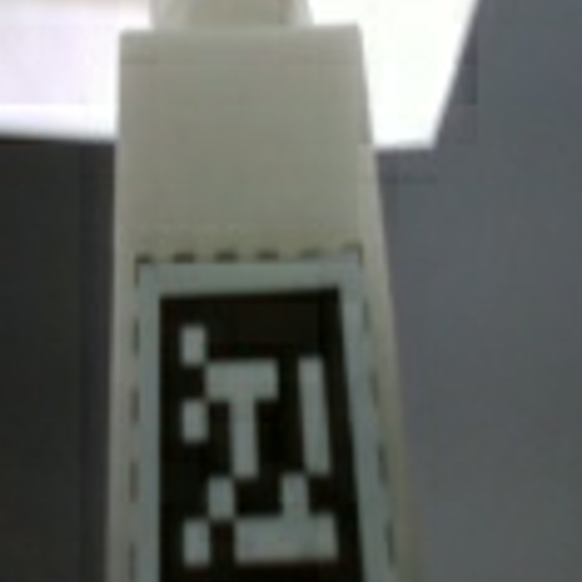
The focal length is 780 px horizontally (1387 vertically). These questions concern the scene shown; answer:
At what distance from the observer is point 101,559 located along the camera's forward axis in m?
0.292

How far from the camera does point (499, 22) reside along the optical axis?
204mm

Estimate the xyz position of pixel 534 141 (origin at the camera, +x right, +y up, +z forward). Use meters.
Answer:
(0.067, 0.023, 0.226)

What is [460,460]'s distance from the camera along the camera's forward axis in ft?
0.969

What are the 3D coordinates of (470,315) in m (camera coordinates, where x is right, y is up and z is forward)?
(0.056, -0.004, 0.258)

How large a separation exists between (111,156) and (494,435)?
156 mm

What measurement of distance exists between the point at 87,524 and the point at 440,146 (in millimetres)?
147

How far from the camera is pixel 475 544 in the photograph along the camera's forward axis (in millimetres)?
327

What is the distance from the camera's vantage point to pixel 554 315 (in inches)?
10.44

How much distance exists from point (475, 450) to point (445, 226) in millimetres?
75

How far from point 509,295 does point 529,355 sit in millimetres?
23

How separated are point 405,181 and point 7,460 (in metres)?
0.139

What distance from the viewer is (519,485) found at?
311mm

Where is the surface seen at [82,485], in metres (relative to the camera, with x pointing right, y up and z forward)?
(-0.072, -0.038, 0.268)

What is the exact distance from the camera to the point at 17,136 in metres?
0.195

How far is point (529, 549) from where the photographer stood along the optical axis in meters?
0.335

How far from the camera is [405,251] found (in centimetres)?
23.8

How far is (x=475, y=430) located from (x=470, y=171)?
0.258 ft
